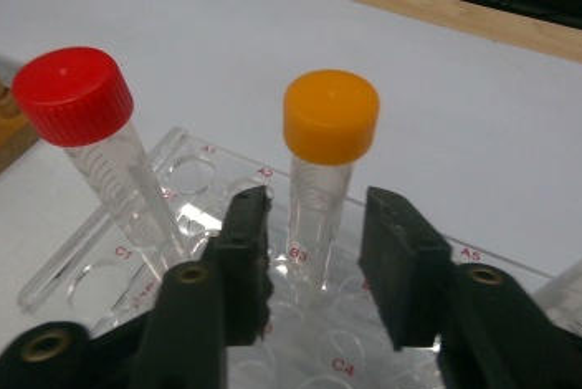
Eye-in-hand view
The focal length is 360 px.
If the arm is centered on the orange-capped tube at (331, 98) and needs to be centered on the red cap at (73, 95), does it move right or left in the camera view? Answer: left
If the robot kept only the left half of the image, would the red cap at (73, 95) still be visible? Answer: yes
